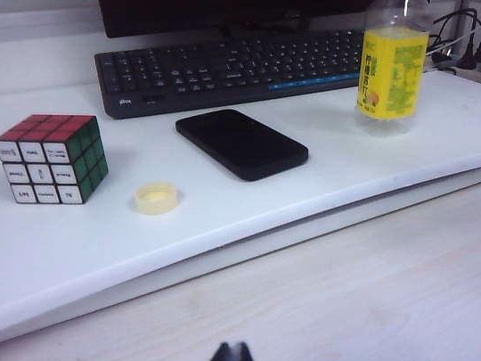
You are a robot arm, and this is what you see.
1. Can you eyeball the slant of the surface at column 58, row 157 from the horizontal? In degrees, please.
About 89°.
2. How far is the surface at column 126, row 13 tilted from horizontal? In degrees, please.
About 87°.
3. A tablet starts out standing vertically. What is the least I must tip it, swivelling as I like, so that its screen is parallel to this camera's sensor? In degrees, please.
About 30°.
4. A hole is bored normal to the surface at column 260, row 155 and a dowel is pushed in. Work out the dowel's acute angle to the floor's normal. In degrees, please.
About 1°.
